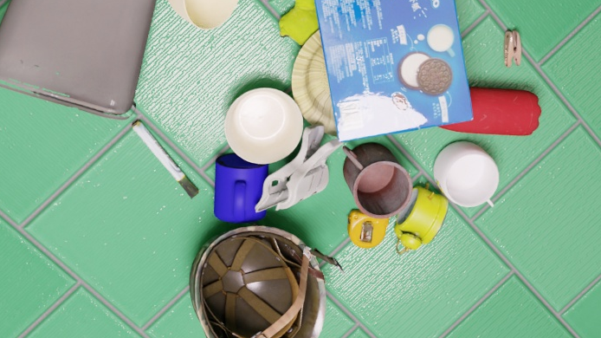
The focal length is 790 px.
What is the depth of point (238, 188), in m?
1.140
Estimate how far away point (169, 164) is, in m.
1.190
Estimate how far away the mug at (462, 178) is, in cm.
126.5
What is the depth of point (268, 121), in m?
1.158
